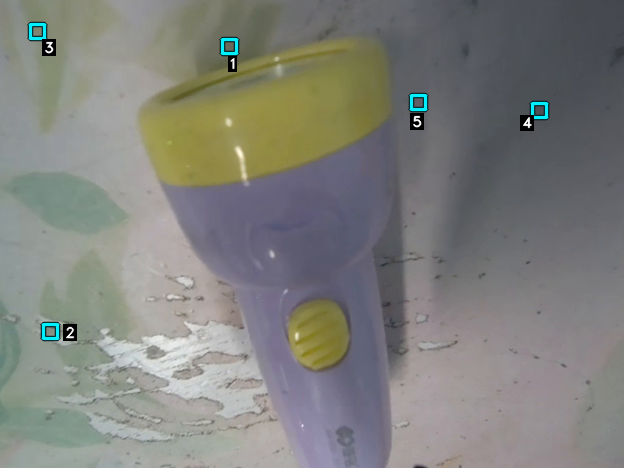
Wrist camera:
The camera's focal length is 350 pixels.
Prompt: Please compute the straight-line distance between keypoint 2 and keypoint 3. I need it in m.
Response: approximately 0.079 meters

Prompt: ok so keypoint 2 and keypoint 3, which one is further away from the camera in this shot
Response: keypoint 2

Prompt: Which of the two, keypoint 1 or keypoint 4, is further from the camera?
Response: keypoint 4

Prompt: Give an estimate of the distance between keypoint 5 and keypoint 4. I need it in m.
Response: approximately 0.036 meters

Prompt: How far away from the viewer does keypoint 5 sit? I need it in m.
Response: approximately 0.099 meters

